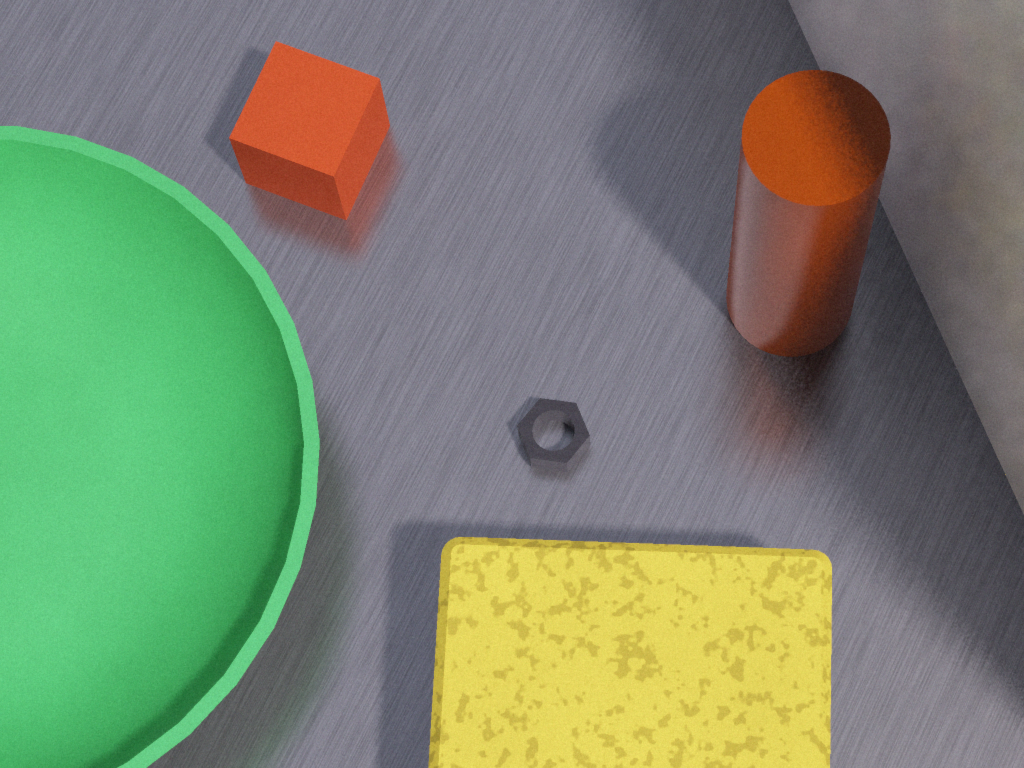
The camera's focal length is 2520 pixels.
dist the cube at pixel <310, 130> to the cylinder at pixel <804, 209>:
0.117 meters
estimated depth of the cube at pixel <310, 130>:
0.512 meters
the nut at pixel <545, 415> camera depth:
0.510 meters
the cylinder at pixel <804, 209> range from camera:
0.442 meters
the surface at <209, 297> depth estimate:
0.505 meters
